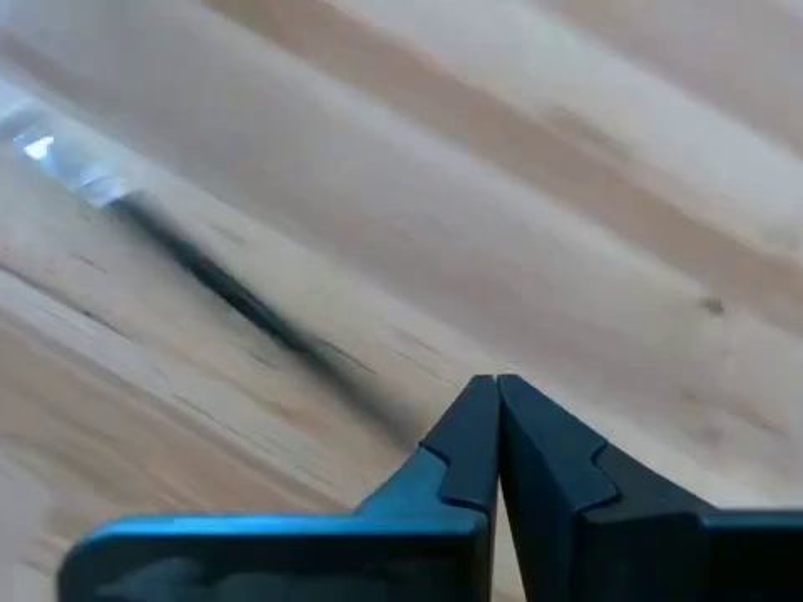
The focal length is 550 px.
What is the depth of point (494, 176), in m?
0.149
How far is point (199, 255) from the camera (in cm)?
15.0
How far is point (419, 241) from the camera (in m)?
0.150
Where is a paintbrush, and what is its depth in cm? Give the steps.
Pixel: (24, 131)
Edge pixels: (5, 115), (409, 422)
Size in pixels = √((409 - 5)² + (422 - 115)²) = 507 px
Real size ≈ 14.0 cm
Distance from the camera = focal length · real size / size in pixels = 550 · 14.0 / 507 = 15.2 cm
